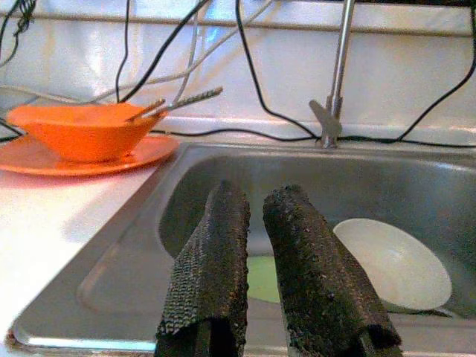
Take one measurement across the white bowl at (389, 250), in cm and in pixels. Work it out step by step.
True span ~ 15.0 cm
Edges: (368, 219), (429, 308)
Apparent span = sqrt((429 - 368)**2 + (308 - 219)**2) = 108 px
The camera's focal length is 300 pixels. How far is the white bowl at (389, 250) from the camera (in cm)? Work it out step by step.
Distance = focal length * true span / apparent span = 300 * 15.0 / 108 = 41.7 cm
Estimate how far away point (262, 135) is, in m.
0.555
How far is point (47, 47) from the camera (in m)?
0.527
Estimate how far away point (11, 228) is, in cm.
23.2
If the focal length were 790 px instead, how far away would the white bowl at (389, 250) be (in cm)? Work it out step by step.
Distance = focal length * true span / apparent span = 790 * 15.0 / 108 = 109.7 cm
